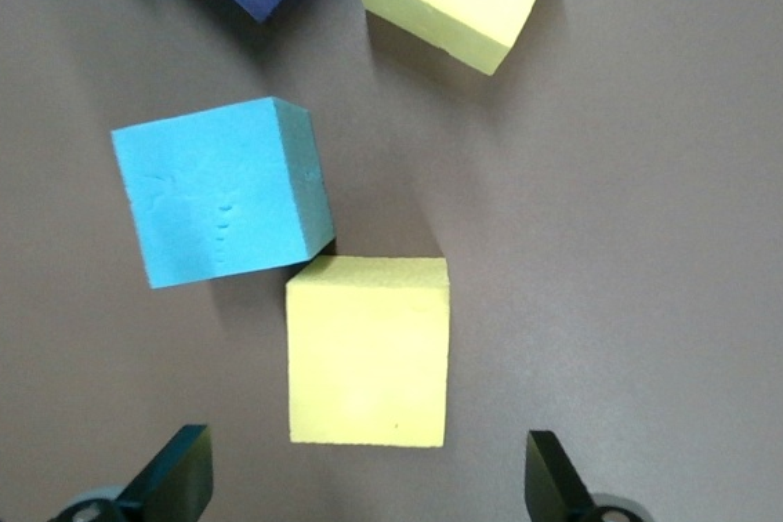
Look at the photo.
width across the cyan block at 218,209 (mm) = 77
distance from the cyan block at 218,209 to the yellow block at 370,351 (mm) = 74
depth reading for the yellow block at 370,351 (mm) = 197
